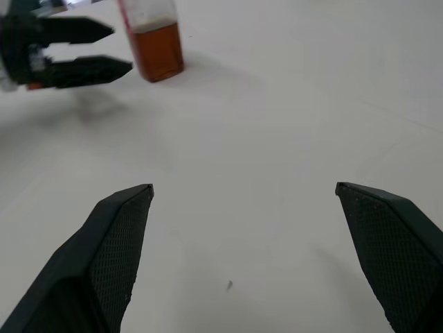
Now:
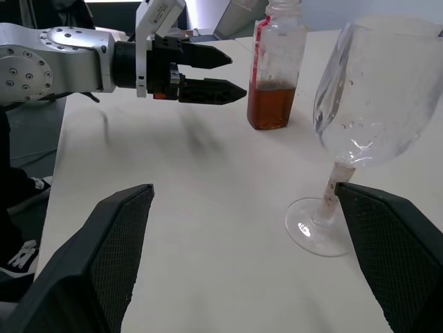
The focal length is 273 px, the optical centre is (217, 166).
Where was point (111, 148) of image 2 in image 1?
out of view
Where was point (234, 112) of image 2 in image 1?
hidden
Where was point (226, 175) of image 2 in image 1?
[129, 138]
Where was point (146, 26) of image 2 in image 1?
out of view
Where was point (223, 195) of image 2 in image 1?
[129, 158]
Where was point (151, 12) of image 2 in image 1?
out of view
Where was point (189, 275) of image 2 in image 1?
hidden
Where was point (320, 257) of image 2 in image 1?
[246, 183]
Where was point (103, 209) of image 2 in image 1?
on the gripper
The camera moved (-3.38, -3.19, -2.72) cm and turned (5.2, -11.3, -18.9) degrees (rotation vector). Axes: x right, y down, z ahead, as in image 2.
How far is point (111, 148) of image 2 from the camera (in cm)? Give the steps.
In image 1: out of view, so can't triangulate
Estimated depth ≈ 34.5 cm
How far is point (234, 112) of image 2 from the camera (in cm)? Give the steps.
In image 1: hidden, so can't triangulate
Estimated depth ≈ 41.5 cm
